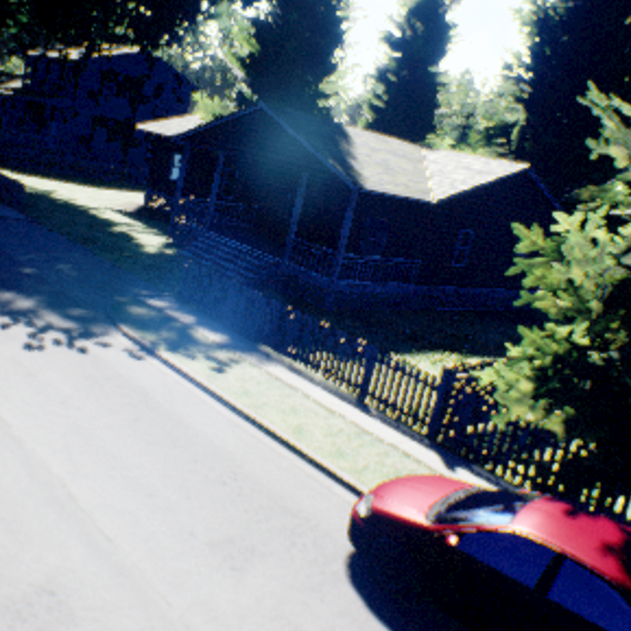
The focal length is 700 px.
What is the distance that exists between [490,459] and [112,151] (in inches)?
1796

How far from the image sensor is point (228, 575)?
29.3ft

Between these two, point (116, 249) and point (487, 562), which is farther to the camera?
point (116, 249)

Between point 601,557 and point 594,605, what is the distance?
51 centimetres

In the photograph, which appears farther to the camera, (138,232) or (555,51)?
(555,51)

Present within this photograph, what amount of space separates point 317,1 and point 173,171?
13.4 m

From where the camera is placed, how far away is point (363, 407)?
51.8 ft

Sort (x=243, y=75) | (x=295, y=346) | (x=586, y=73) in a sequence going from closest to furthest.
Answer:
(x=295, y=346) < (x=586, y=73) < (x=243, y=75)

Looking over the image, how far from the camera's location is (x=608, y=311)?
1137 centimetres

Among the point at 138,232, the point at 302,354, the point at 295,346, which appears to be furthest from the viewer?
the point at 138,232

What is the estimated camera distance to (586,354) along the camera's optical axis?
441 inches

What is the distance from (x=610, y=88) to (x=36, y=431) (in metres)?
33.0

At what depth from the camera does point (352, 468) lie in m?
12.6

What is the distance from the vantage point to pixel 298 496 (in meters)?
11.4

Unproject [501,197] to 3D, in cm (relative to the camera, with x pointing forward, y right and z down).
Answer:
(3063, 792, -529)

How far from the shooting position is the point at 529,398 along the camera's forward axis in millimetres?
12787

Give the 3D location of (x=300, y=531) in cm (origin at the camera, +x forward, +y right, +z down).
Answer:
(1038, -26, 297)

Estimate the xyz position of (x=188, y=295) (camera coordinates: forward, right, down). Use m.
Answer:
(20.80, -3.85, -0.70)

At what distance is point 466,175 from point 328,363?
13850 mm

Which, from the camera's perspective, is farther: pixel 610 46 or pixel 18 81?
pixel 18 81

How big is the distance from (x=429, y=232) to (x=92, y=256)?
1289 cm

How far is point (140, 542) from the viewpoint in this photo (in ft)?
29.7

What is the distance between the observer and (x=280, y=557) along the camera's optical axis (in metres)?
9.62
